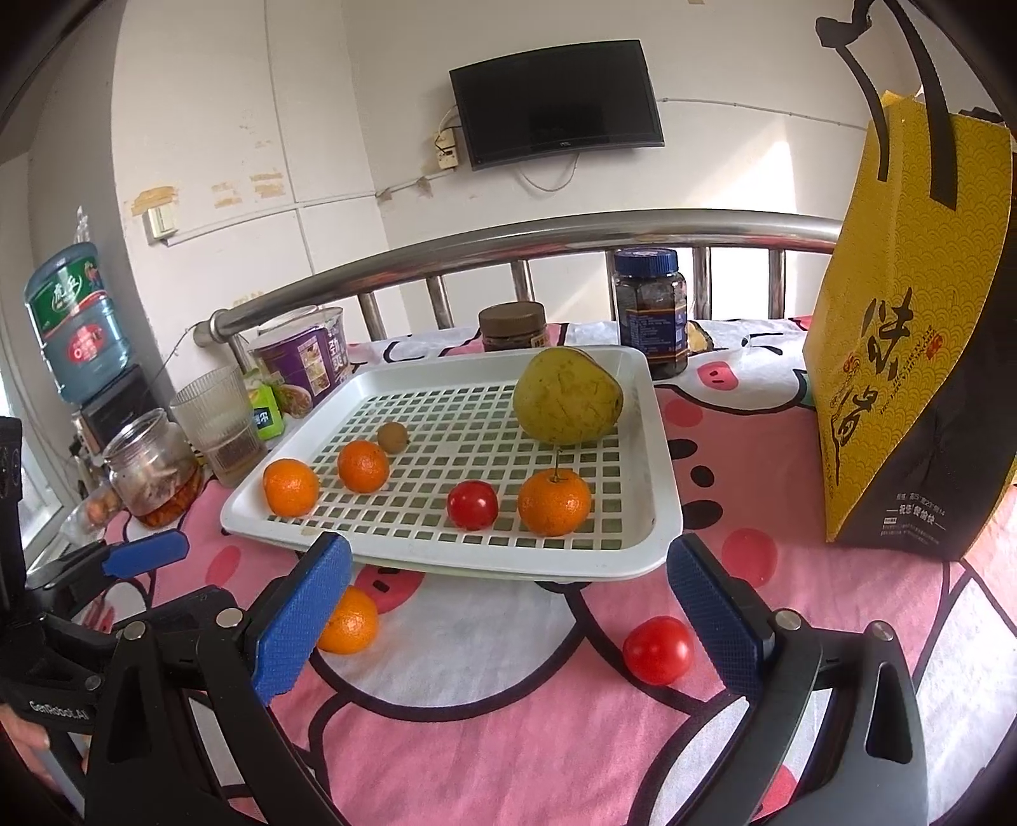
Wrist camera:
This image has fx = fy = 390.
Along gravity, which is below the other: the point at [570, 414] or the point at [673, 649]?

It's the point at [673, 649].

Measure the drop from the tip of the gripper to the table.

The tips are 7.8 cm up.

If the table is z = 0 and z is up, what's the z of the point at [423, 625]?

Its height is 0.0 cm.

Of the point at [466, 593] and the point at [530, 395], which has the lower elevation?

The point at [466, 593] is lower.

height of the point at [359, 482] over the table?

Its height is 2.8 cm.

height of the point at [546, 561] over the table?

Its height is 3.7 cm.

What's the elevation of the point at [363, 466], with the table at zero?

It's 3.7 cm up.

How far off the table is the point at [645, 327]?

Its height is 5.1 cm.

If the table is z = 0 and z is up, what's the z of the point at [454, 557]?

It's 3.7 cm up.

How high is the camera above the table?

The camera is at 17.7 cm.

